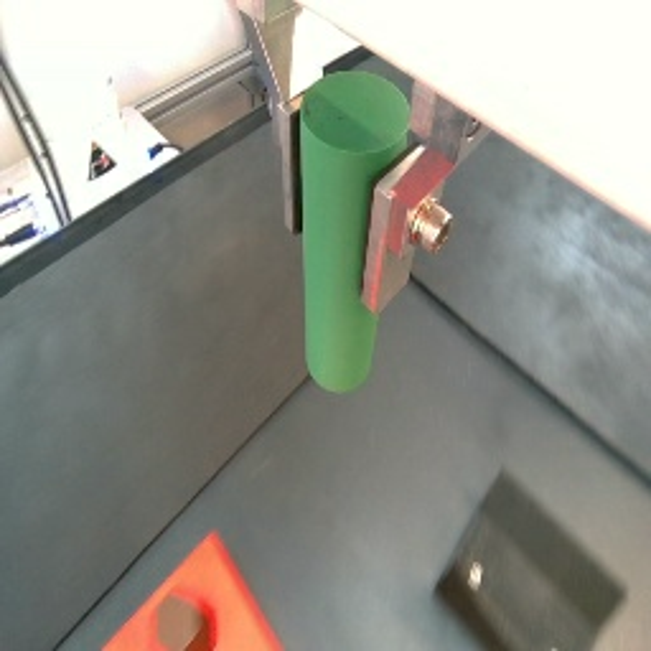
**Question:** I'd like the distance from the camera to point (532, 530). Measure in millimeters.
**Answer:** The camera is 368 millimeters from point (532, 530).

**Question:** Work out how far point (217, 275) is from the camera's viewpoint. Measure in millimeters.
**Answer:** It's roughly 404 millimeters from the lens.

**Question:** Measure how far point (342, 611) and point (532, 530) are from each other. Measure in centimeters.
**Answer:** Looks like 18.6 centimeters.

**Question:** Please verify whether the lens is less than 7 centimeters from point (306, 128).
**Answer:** No.

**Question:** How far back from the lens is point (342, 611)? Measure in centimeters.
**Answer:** The camera is 35.6 centimeters from point (342, 611).

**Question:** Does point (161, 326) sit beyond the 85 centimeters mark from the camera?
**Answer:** No.

